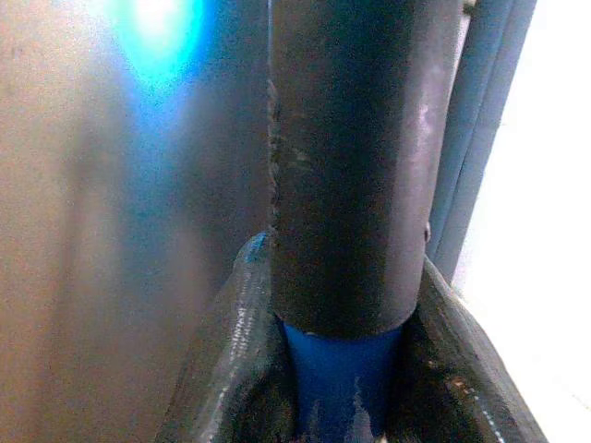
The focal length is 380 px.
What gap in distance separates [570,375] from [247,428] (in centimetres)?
42.9

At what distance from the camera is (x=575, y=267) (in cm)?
37.4

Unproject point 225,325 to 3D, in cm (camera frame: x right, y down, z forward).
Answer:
(-1.1, 1.8, 6.2)

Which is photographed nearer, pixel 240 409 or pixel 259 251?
pixel 240 409

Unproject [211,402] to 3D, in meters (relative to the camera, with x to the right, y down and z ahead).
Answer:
(-0.012, 0.026, 0.053)

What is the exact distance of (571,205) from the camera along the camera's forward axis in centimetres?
39.2

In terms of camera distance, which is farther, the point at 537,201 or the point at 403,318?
the point at 537,201

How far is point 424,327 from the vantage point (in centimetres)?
6.3

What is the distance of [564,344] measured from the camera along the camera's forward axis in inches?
14.65

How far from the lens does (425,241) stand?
0.199ft

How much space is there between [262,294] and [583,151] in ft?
1.499

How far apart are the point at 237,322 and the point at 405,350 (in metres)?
0.029

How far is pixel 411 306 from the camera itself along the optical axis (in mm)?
61

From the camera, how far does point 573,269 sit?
1.235 feet

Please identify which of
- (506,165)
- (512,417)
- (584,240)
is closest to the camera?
(512,417)

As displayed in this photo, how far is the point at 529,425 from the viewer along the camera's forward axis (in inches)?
2.08

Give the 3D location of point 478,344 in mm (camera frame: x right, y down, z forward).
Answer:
(30, 20, 60)

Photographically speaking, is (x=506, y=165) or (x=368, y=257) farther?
(x=506, y=165)

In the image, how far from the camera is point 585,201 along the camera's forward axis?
1.234 feet

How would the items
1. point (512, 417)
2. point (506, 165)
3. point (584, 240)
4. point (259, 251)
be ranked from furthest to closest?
1. point (506, 165)
2. point (584, 240)
3. point (259, 251)
4. point (512, 417)

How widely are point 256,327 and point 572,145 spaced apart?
0.473 metres

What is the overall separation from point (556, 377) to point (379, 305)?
430mm

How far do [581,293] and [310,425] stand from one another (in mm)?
408
